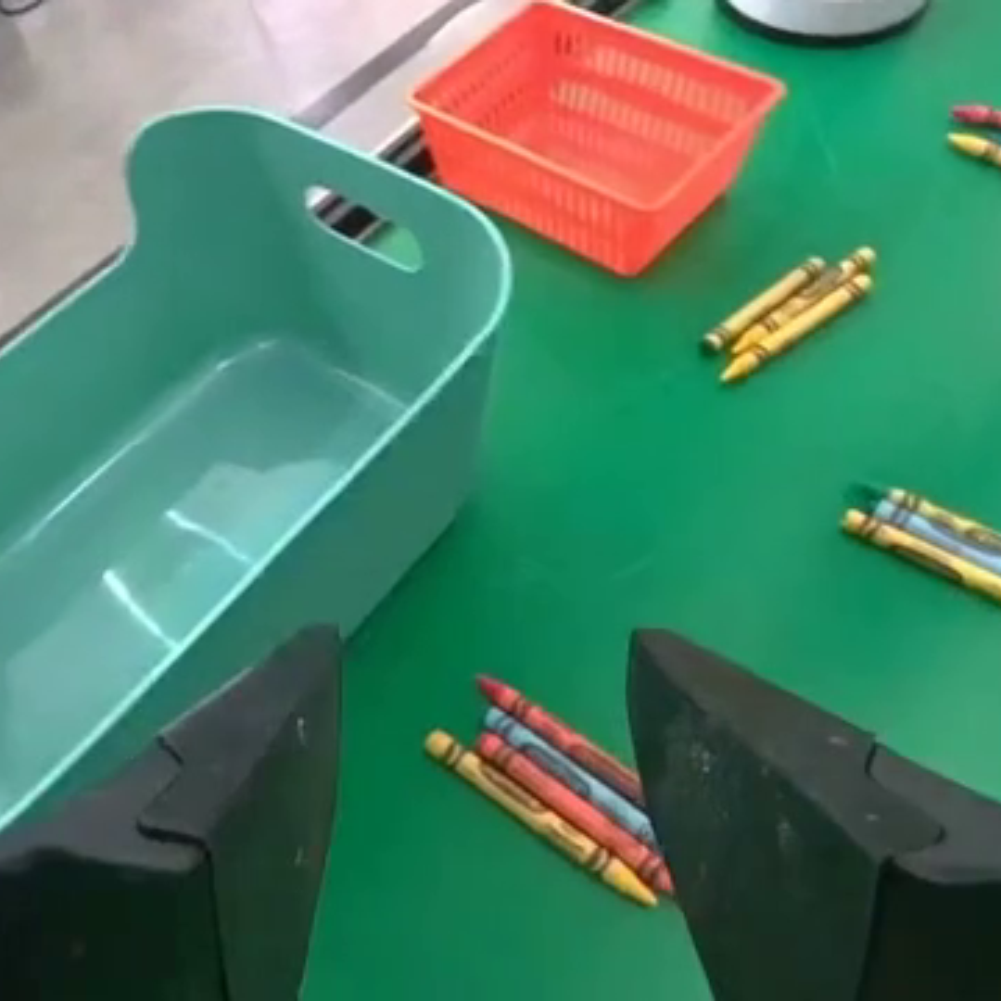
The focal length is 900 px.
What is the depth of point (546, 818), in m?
0.308
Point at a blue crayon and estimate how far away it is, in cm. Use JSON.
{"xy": [499, 721], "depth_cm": 33.0}
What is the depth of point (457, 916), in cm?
30.1
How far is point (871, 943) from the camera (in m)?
0.060
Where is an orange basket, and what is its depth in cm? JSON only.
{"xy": [593, 123], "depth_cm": 50.2}
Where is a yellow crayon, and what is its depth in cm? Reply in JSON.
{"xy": [493, 782], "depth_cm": 31.7}
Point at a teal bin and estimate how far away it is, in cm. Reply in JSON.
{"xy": [179, 485], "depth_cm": 40.5}
